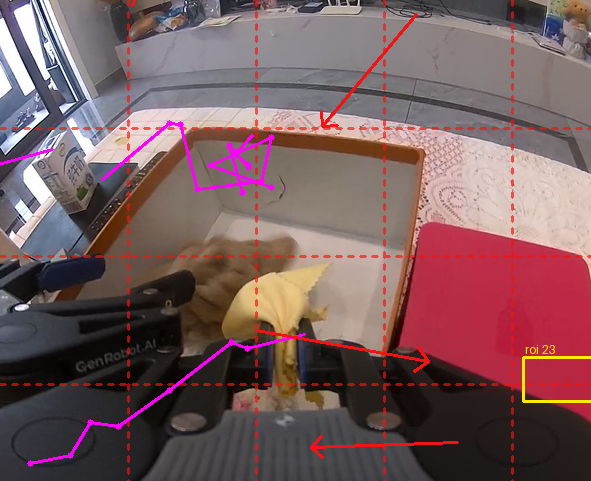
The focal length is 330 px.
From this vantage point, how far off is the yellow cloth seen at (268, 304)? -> Its depth is about 13 cm.
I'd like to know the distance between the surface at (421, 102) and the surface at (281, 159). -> Roughly 123 cm.
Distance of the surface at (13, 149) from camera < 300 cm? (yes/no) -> Yes.
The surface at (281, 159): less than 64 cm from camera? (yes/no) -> Yes.
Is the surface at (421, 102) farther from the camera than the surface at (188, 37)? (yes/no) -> No.
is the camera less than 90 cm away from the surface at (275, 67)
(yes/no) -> No.
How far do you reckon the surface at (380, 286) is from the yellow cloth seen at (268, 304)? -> About 18 cm apart.
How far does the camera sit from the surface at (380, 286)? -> That's 29 cm.
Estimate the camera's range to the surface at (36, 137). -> Around 186 cm.
